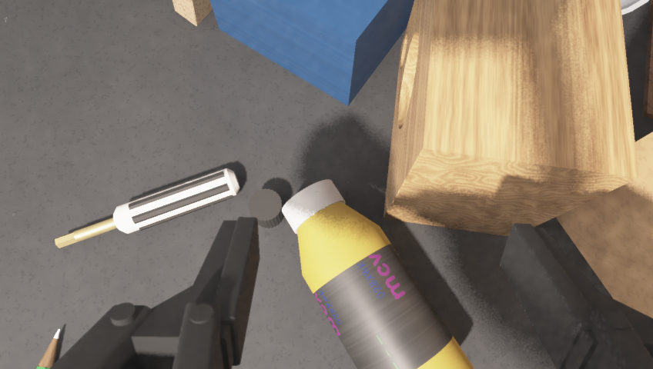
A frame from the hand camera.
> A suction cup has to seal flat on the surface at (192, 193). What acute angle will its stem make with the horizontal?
Around 84°
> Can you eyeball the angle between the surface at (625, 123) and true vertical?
Around 90°
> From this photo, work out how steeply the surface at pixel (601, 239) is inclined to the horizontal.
Around 90°
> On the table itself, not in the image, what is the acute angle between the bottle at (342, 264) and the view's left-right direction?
Around 58°
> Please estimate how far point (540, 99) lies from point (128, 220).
Around 198 mm
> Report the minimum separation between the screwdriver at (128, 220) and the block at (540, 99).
Around 81 mm
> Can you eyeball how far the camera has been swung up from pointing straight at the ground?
Around 19°
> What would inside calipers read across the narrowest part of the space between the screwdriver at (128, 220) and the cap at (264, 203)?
Around 11 mm
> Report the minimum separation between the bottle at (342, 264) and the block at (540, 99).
Around 12 mm
